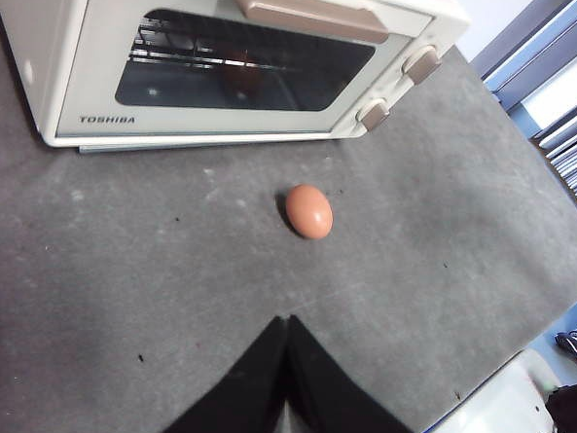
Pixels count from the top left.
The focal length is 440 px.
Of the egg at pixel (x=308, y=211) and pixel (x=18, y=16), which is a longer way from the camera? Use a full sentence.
Of the pair the egg at pixel (x=308, y=211) and pixel (x=18, y=16), the one farther out is the egg at pixel (x=308, y=211).
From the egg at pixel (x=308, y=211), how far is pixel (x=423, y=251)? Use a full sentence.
Pixel (x=423, y=251) lies at a distance from the egg at pixel (x=308, y=211) of about 19.3 centimeters.
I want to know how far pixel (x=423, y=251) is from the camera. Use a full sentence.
The range from the camera to pixel (x=423, y=251) is 55.2 centimeters.
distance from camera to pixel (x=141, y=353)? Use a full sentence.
Pixel (x=141, y=353) has a depth from the camera of 31.2 centimeters.
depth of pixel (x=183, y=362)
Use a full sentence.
From the viewpoint of this photo, pixel (x=183, y=362) is 32.4 centimeters away.
